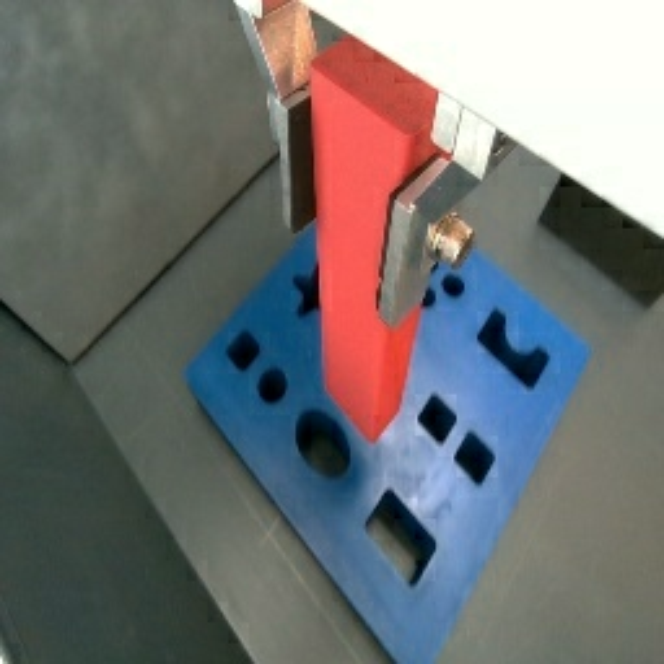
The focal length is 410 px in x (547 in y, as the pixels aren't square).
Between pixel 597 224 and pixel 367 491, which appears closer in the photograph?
pixel 367 491

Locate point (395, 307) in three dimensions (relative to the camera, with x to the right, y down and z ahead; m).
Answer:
(0.023, -0.007, 0.132)

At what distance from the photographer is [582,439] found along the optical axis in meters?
0.341

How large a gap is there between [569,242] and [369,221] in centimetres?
36.2

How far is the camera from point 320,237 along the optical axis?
0.169 m

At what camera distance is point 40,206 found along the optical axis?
34.2cm

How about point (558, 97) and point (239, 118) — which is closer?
point (558, 97)

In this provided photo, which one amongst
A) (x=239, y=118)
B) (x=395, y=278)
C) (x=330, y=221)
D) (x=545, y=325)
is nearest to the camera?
(x=395, y=278)

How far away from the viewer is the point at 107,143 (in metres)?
0.365

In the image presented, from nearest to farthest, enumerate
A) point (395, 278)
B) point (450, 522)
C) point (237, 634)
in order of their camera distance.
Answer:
point (395, 278) < point (450, 522) < point (237, 634)

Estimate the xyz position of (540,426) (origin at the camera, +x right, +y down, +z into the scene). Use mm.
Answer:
(158, 50, 294)

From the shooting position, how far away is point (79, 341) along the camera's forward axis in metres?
0.370

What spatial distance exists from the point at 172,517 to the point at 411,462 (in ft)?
0.629

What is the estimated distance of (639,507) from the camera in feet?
1.053

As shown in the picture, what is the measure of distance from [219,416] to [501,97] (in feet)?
0.869

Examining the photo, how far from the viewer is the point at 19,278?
339 millimetres

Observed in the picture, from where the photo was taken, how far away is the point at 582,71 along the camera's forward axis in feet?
0.198

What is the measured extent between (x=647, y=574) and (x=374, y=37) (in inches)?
14.47

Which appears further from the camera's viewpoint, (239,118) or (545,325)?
(239,118)

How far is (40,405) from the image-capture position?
0.296 metres

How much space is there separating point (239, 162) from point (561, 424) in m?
0.364

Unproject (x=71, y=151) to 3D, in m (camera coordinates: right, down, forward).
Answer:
(-0.220, -0.120, 0.350)

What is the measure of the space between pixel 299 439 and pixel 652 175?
0.903 feet
